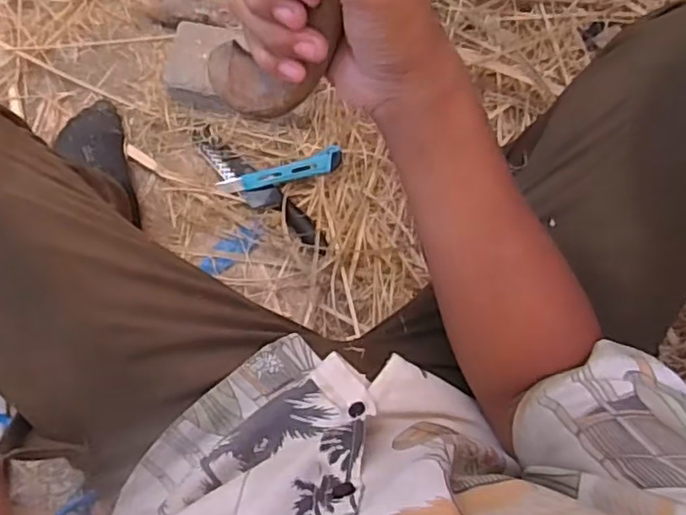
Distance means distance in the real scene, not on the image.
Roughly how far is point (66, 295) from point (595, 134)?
371 mm

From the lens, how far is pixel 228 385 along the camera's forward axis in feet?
1.428

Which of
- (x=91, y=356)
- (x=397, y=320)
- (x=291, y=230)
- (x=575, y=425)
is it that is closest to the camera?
(x=575, y=425)

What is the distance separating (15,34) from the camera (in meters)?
0.891

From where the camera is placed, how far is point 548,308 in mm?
347

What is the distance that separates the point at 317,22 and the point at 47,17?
782mm

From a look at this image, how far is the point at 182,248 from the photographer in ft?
2.798

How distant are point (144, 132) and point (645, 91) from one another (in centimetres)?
66.4

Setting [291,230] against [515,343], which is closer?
[515,343]

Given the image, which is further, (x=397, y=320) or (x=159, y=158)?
(x=159, y=158)

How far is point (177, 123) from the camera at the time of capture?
0.866 meters

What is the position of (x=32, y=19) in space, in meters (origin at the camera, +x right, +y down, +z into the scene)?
(-0.457, -0.349, 0.897)

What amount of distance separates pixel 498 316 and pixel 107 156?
641 mm

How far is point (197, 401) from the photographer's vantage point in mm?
429

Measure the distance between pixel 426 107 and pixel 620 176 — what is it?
16.5 centimetres

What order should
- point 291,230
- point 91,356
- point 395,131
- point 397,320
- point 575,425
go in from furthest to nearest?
point 291,230 > point 397,320 > point 91,356 > point 395,131 > point 575,425

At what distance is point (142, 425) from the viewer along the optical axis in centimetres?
41.5

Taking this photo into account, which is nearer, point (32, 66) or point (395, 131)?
point (395, 131)

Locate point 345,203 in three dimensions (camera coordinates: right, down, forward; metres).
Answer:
(0.004, -0.075, 0.833)

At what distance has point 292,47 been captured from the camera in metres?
0.296

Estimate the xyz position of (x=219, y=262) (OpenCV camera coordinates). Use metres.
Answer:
(-0.169, 0.007, 0.835)

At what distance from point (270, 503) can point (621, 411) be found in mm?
174

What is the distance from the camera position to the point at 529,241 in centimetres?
33.6
